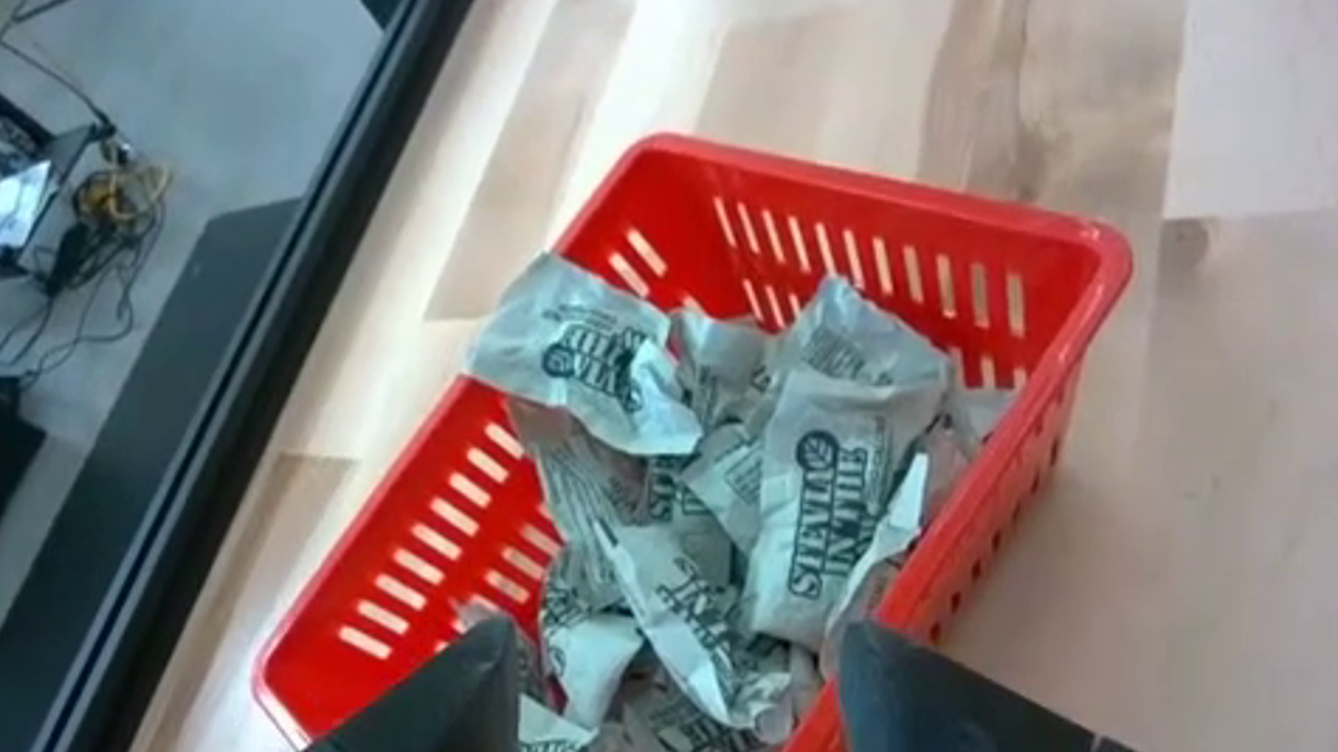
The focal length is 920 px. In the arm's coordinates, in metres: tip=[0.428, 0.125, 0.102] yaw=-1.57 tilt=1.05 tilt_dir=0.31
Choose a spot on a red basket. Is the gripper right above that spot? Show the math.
Red basket: pixel (719, 226)
Spot straight below the gripper: (775, 748)
Error right in the picture ≈ -0.001 m
Error up in the picture ≈ 0.124 m
Picture right, in the arm's axes = (cos(yaw), sin(yaw)) = (cos(-1.57), sin(-1.57)) = (0.001, -1.000)
Picture up, in the arm's axes = (-sin(yaw), cos(yaw)) = (1.000, 0.001)
Move = error right · picture right + error up · picture up = -0.001 · (0.001, -1.000) + 0.124 · (1.000, 0.001) = (0.124, 0.001) m
Goal = tip + move = (0.428, 0.125) + (0.124, 0.001) = (0.552, 0.126) m
Distance to move = √(0.124² + 0.001²) = 0.124 m
Lined up (within 0.02 m)? 0.124 ≥ 0.02, so no
